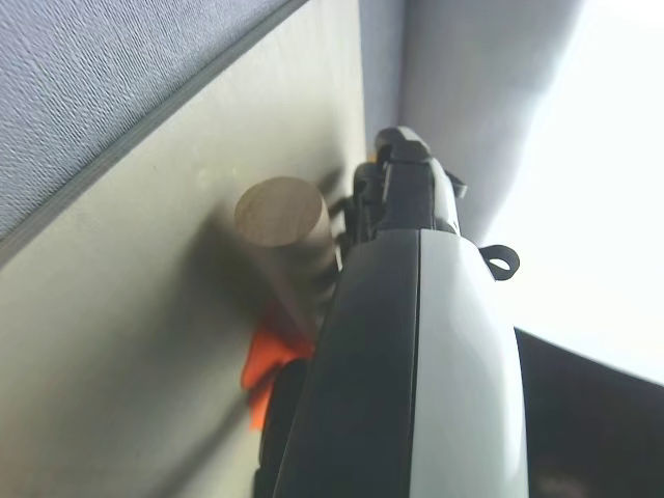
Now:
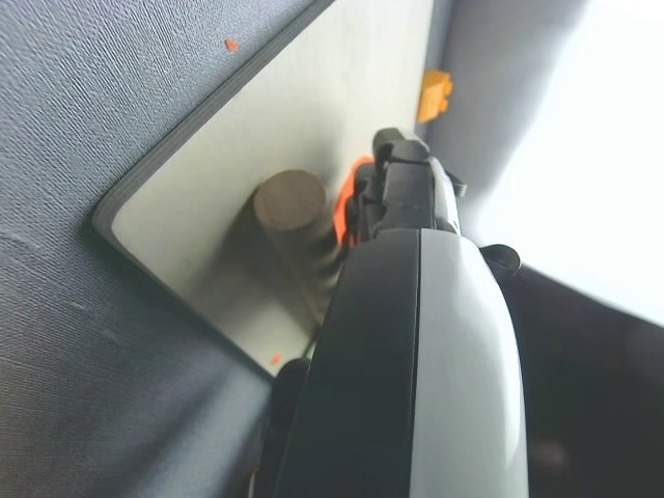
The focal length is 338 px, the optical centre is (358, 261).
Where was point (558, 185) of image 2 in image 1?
[546, 250]
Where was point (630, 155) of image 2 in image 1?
[624, 218]
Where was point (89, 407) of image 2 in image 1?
out of view
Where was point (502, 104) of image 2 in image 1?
[472, 172]
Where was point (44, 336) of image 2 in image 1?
out of view
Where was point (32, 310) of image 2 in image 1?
out of view
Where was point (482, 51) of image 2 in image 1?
[442, 118]
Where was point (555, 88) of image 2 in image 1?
[530, 154]
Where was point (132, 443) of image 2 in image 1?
out of view
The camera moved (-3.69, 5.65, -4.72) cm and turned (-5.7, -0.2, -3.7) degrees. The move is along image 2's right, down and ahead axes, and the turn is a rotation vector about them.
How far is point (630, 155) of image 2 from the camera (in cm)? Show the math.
In image 1: (624, 218)
Lens distortion: too large to triangulate
Depth by eye ≈ 32.7 cm
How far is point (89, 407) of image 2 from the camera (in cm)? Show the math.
In image 1: out of view, so can't triangulate
Depth by eye ≈ 9.9 cm
